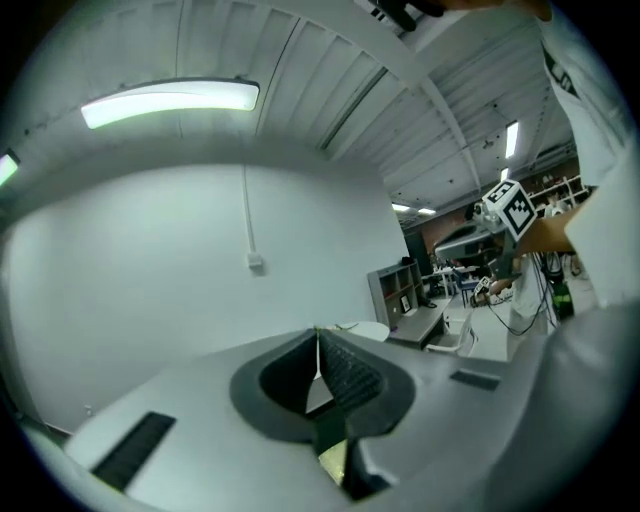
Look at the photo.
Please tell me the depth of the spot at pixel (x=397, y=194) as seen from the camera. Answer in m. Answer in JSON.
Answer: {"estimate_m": 3.109}
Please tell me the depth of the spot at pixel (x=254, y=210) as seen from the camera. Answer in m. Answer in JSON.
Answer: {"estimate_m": 1.012}
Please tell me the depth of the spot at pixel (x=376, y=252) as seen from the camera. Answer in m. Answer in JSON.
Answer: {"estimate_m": 1.539}
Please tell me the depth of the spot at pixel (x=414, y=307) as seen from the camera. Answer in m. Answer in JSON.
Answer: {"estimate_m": 1.544}
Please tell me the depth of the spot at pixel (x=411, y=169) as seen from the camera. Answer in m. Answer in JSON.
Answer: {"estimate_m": 2.193}
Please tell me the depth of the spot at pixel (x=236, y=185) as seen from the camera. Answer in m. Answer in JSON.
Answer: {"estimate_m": 0.979}
